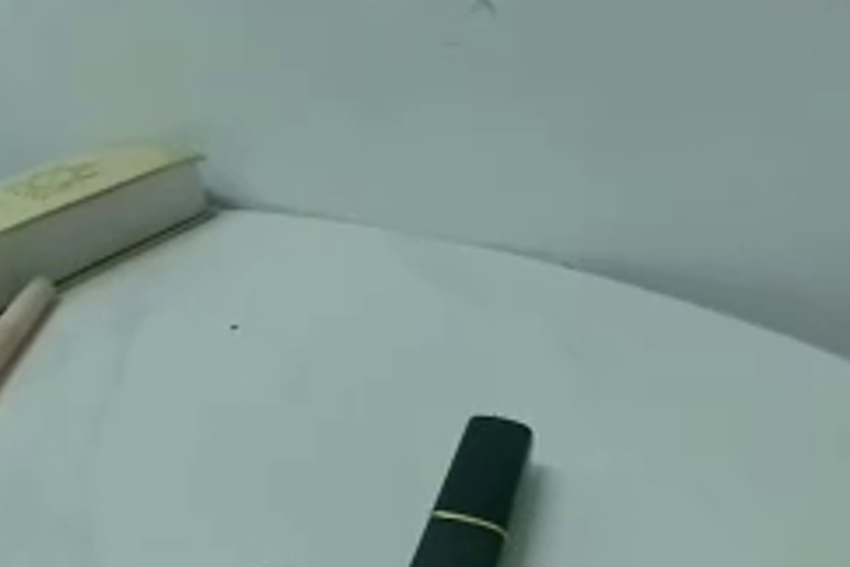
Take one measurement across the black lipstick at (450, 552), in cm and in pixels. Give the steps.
Actual span ≈ 1.9 cm
Opposite edges: (416, 544), (497, 565)
Span in the image = sqrt((497 - 416)^2 + (565 - 544)^2) = 84 px
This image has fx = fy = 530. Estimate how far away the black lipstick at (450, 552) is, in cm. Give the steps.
Depth = focal length * actual span / span in the image = 530 * 1.9 / 84 = 12.0 cm
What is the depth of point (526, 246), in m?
0.28
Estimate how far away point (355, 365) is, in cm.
21.0
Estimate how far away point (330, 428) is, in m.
0.18
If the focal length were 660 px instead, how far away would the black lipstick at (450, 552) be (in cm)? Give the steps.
Depth = focal length * actual span / span in the image = 660 * 1.9 / 84 = 14.9 cm
